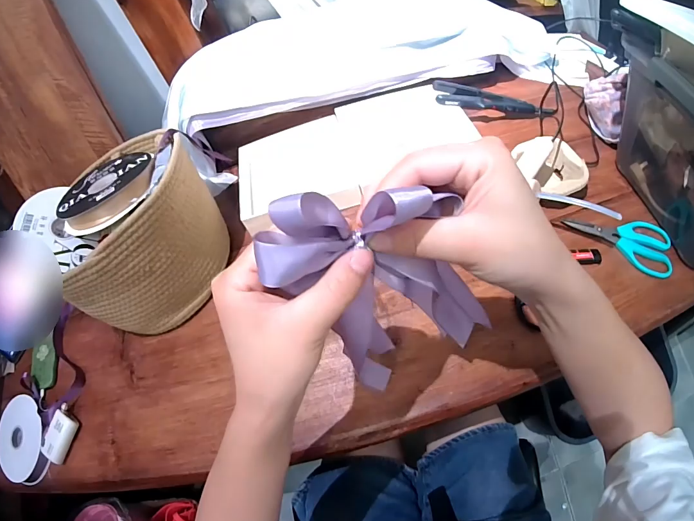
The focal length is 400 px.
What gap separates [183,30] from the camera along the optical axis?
62.4cm

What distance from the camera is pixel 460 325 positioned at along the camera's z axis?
0.341 meters

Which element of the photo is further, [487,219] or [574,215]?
[574,215]

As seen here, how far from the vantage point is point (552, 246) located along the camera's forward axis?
7.66 inches

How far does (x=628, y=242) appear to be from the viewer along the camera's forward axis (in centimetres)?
44.2

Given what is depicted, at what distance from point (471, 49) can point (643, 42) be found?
331 mm

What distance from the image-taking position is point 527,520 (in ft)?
1.510

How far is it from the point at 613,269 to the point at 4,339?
3.803 feet

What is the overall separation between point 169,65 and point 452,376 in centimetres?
74.7

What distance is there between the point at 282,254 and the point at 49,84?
0.588m

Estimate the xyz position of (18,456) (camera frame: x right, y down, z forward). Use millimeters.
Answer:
(-569, 334, 445)

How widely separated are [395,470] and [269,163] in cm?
56.4

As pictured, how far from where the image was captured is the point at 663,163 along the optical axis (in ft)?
1.319

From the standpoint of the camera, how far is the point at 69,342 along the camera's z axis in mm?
589

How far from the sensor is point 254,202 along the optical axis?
659mm

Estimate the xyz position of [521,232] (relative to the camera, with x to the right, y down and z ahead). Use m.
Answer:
(0.090, -0.015, 0.189)

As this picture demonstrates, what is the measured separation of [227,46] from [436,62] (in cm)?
37.8

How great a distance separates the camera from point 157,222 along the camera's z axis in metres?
0.428

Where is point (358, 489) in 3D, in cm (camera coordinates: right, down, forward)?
(2.5, 37.0, 56.7)
